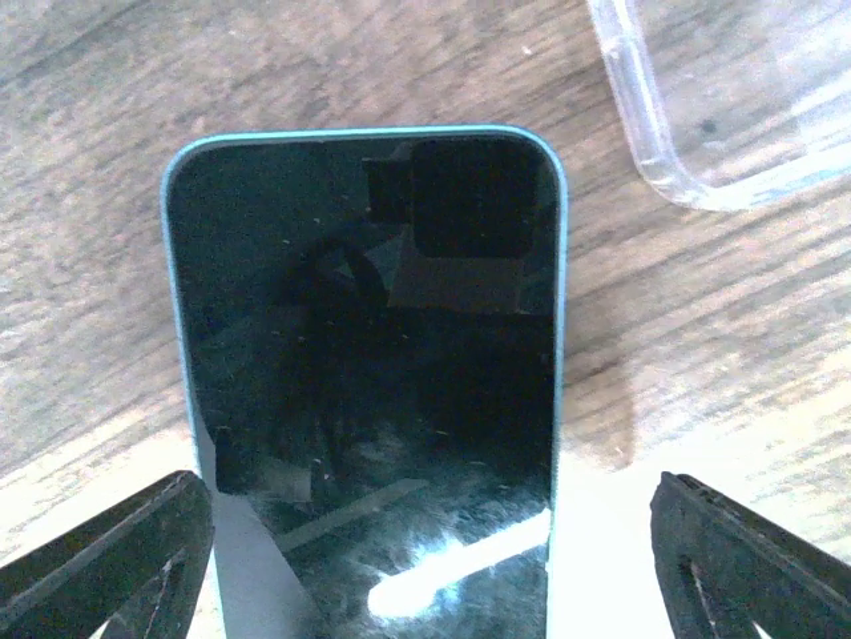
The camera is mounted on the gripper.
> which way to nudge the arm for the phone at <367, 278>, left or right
left
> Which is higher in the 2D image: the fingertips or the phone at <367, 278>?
the phone at <367, 278>
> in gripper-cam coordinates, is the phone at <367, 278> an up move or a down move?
up
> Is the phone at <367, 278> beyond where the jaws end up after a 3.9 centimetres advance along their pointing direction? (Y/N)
N
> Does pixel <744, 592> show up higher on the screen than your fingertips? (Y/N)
N
